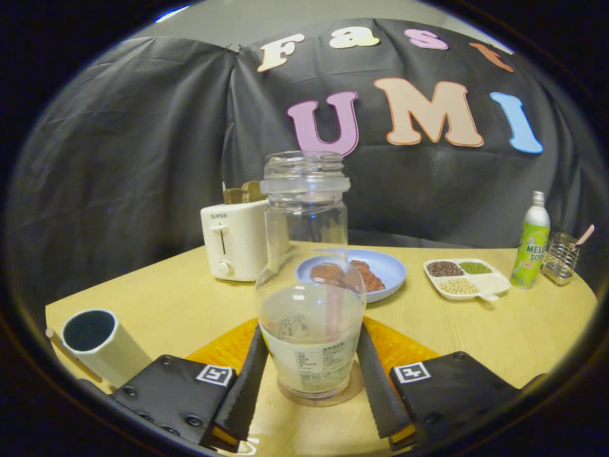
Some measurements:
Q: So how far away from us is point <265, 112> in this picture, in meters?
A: 0.83 meters.
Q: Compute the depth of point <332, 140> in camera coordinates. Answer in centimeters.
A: 73 centimeters.
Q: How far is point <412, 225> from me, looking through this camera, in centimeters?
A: 67 centimeters.
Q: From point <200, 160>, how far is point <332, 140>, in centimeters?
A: 60 centimeters.
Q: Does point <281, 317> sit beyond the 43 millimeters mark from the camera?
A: Yes.
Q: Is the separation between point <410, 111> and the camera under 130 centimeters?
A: Yes.
